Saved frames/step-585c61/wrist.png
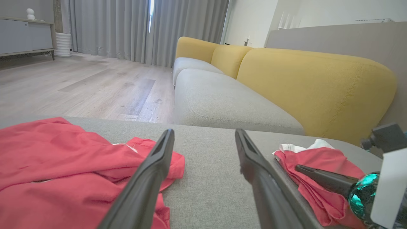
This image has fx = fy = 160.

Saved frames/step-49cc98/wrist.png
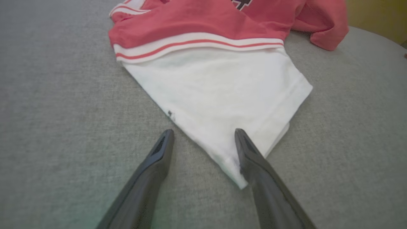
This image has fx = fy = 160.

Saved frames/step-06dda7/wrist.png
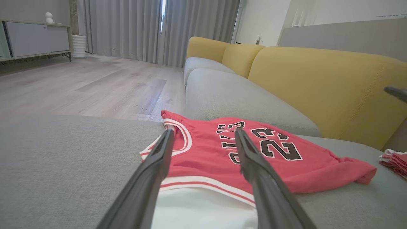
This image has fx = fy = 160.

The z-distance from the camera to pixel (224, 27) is 3.19 meters.
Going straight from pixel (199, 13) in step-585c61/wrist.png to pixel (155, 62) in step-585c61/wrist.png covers 1.32 meters.
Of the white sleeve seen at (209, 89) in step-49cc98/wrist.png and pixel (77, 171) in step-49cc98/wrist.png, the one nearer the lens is pixel (77, 171) in step-49cc98/wrist.png.
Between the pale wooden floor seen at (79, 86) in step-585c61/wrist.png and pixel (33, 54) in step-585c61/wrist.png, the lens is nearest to the pale wooden floor seen at (79, 86) in step-585c61/wrist.png.
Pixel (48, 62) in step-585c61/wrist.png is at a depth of 1.92 meters.
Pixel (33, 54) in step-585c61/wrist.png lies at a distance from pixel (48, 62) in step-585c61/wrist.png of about 0.45 meters.
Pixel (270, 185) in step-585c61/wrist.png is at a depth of 0.07 meters.
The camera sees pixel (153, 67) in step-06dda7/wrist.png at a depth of 2.91 meters.
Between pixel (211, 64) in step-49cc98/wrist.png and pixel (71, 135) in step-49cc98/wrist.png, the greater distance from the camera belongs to pixel (211, 64) in step-49cc98/wrist.png.
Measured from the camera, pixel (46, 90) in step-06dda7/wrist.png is 1.23 meters away.
